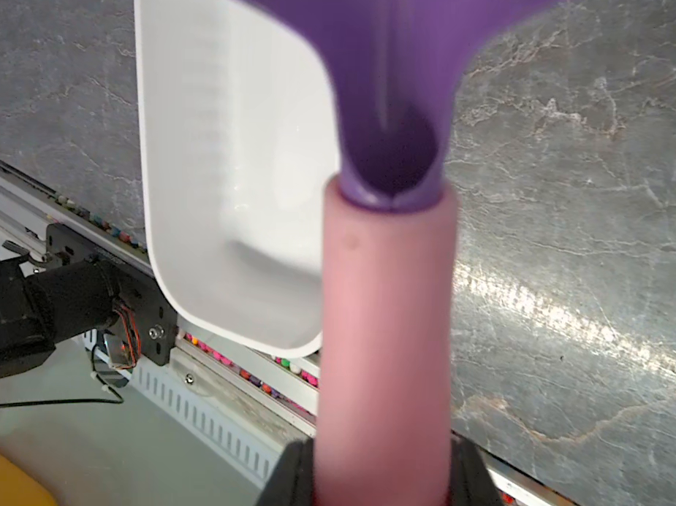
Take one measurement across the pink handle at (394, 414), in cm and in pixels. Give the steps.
True size ≈ 1.8 cm
Edges: (318, 411), (449, 417)
Apparent size = √((449 − 318)² + (417 − 411)²) = 131 px
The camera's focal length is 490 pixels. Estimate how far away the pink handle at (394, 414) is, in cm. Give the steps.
Distance from the camera = focal length × true size / apparent size = 490 × 1.8 / 131 = 6.7 cm
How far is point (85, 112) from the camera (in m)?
0.47
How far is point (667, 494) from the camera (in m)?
0.26
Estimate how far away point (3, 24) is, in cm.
52.1
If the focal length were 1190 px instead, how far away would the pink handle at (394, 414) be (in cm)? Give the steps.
Distance from the camera = focal length × true size / apparent size = 1190 × 1.8 / 131 = 16.4 cm
